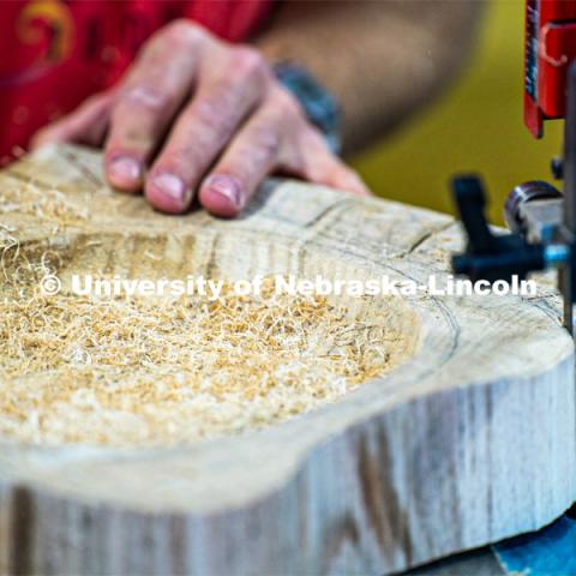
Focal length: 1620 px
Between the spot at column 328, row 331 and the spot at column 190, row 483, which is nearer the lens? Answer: The nearer one is the spot at column 190, row 483.
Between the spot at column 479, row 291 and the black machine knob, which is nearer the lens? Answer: The nearer one is the black machine knob.
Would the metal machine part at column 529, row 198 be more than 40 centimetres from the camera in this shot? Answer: yes
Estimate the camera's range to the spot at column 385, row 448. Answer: 74.0 centimetres from the camera.
